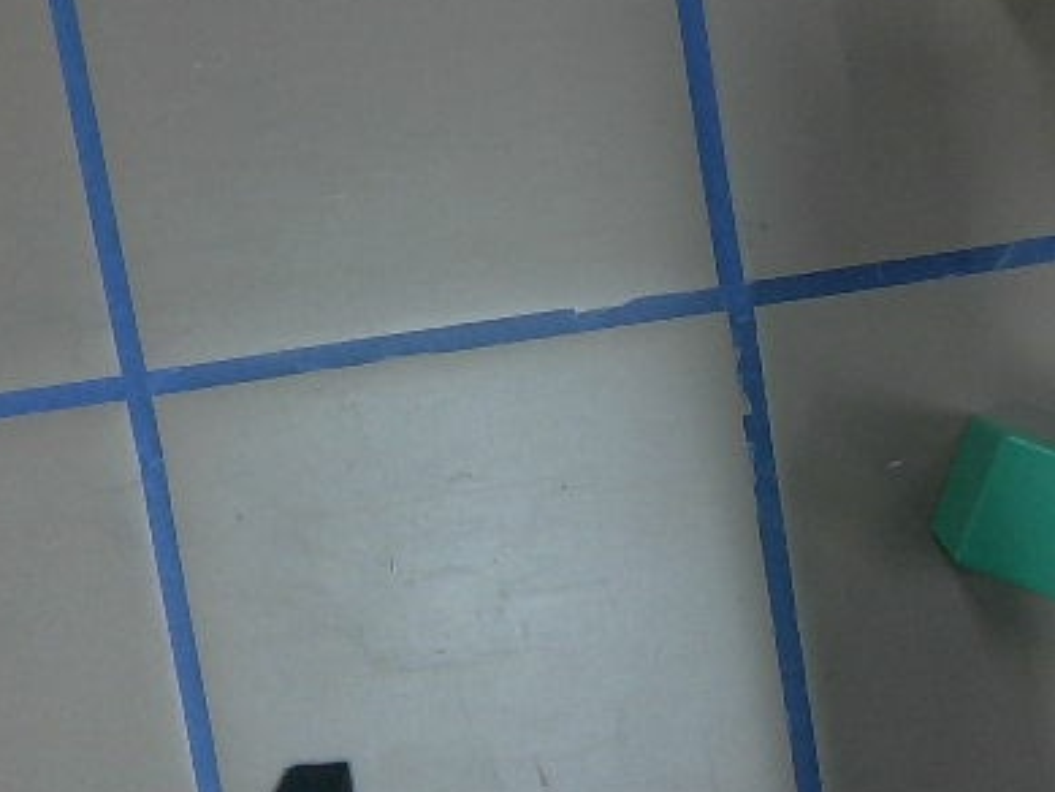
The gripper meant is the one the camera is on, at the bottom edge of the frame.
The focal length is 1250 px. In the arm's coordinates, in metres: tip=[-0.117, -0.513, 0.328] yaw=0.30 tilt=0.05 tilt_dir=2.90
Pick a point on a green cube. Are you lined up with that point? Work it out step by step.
Green cube: at (1031, 516)
Going straight down, the gripper lands at: (701, 412)
Error right in the picture ~ 0.116 m
Error up in the picture ~ -0.032 m
Picture right, in the arm's axes = (cos(yaw), sin(yaw)) = (cos(0.30), sin(0.30)) = (0.955, 0.296)
Picture up, in the arm's axes = (-sin(yaw), cos(yaw)) = (-0.296, 0.955)
Move = error right * picture right + error up * picture up = 0.116 * (0.955, 0.296) + (-0.032) * (-0.296, 0.955) = (0.120, 0.004) m
New position = tip + move = (-0.117, -0.513) + (0.120, 0.004) = (0.003, -0.509) m
Length of the move = sqrt(0.120**2 + 0.004**2) = 0.120 m
Lined up (within 0.02 m)? 0.120 >= 0.02, so no
